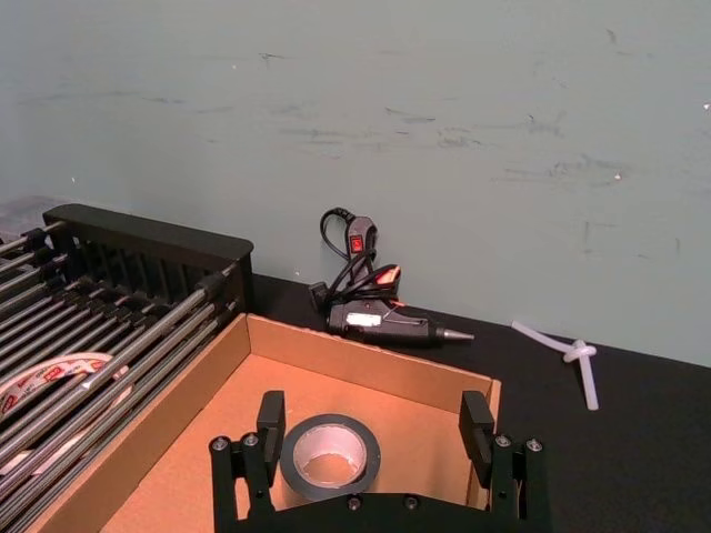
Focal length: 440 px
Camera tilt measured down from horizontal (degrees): 30
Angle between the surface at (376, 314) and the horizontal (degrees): 45
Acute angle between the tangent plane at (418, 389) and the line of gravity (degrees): 3
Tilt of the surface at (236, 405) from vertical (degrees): 89
